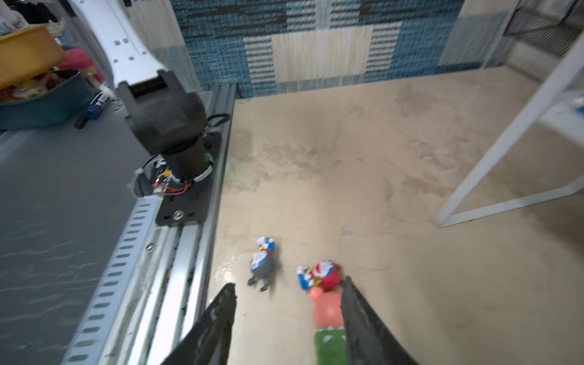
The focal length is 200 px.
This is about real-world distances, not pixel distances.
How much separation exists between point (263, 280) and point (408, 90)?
50.8 centimetres

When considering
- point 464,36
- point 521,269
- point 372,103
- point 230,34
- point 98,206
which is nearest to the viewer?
point 521,269

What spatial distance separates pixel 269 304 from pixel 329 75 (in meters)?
0.56

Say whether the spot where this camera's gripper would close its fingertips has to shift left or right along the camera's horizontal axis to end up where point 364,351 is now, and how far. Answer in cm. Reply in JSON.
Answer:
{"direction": "right", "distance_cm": 2.6}

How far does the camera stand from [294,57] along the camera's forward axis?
54.3 centimetres

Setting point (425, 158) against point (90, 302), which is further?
point (425, 158)

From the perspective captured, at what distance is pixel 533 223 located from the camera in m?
0.26

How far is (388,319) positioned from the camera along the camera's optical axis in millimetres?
208

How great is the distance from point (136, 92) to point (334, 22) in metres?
0.46

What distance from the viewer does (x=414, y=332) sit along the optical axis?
0.657 feet

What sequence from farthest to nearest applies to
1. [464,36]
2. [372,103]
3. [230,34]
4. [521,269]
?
[464,36]
[230,34]
[372,103]
[521,269]

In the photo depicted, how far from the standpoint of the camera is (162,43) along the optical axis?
0.50m

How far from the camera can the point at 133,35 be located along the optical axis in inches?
10.78

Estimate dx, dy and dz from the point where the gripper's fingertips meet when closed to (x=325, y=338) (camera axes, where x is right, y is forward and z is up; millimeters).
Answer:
(32, 79, -75)

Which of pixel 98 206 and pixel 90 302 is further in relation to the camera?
pixel 98 206

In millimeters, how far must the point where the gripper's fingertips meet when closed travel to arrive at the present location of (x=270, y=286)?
158

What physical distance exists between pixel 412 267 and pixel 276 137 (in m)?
0.30

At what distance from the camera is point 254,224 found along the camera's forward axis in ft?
0.95

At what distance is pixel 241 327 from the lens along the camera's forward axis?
8.43 inches

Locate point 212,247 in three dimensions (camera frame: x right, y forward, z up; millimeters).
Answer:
(-105, 280, -87)

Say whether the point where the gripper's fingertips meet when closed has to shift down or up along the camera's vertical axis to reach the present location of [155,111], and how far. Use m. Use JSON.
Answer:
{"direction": "up", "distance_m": 0.125}

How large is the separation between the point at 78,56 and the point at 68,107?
0.630ft

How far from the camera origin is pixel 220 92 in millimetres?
555

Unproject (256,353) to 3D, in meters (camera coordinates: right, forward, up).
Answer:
(-0.031, 0.200, -0.158)

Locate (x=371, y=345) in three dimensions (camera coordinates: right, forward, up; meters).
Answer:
(0.025, 0.063, -0.047)

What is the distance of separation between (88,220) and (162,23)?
42.6 cm

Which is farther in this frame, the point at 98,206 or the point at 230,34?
the point at 230,34
